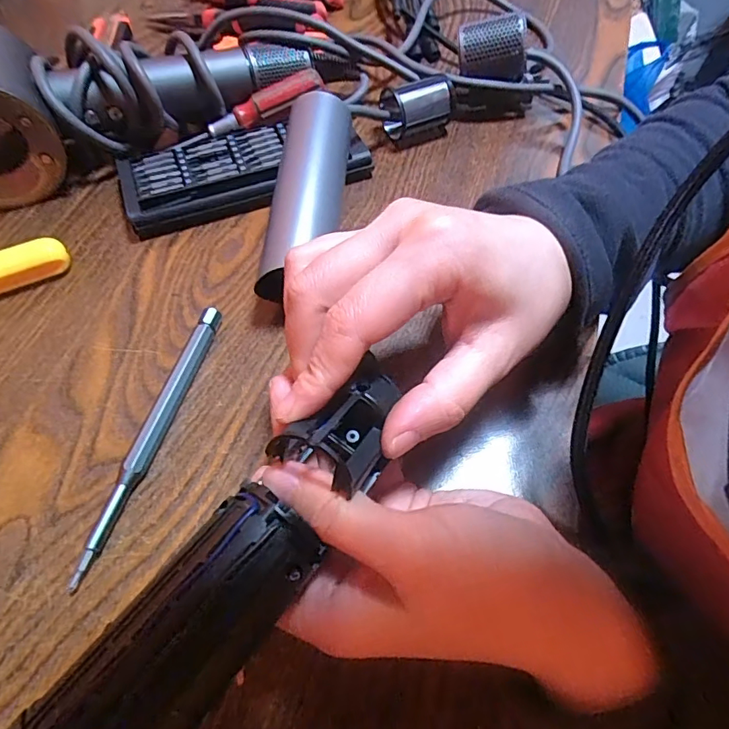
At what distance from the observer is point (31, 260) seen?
263 mm

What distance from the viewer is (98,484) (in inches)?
8.49

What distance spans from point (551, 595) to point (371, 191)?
0.260 meters

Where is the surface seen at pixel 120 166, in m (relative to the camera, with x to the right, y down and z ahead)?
(-0.159, -0.129, 0.314)

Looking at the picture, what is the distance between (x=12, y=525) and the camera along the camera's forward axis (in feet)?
0.675

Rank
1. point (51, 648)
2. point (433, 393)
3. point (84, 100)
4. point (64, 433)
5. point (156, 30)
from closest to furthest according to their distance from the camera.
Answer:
point (433, 393)
point (51, 648)
point (64, 433)
point (84, 100)
point (156, 30)

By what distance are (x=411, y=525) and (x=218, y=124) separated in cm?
30.3

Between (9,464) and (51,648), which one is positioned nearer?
(51,648)

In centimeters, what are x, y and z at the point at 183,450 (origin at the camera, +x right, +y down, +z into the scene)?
(-8.4, 4.0, 22.4)

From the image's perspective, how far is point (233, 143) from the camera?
321 millimetres

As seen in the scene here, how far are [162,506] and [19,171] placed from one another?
0.234 meters

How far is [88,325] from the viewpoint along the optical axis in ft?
0.857

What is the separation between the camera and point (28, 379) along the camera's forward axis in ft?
0.801

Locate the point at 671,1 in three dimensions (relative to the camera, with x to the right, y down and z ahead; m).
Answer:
(0.763, -0.902, 1.198)

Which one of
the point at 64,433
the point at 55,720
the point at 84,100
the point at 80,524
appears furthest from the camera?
the point at 84,100

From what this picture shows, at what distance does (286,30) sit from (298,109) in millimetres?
94

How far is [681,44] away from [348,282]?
1610 mm

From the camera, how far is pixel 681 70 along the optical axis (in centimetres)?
129.4

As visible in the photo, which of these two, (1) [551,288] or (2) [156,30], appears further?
(2) [156,30]

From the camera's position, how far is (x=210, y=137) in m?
0.326

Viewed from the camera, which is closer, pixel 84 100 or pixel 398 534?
pixel 398 534

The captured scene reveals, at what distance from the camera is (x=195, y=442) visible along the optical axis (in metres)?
0.226

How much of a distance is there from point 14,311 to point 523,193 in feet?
0.883
